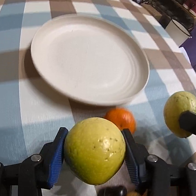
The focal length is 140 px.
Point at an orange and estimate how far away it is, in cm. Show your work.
Position in the image: (120, 120)
Edges: (110, 109), (136, 128)
Apparent span = √((136 - 110)² + (128 - 109)²) = 32 px
True span ≈ 4.0 cm
Depth = focal length · true span / apparent span = 140 · 4.0 / 32 = 17.5 cm
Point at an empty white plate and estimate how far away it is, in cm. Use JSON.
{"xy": [89, 59], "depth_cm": 23.1}
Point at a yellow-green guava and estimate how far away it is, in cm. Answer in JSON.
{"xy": [95, 152], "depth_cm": 8.2}
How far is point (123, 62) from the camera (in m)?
0.253
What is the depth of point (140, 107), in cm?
21.9
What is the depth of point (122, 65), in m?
0.248
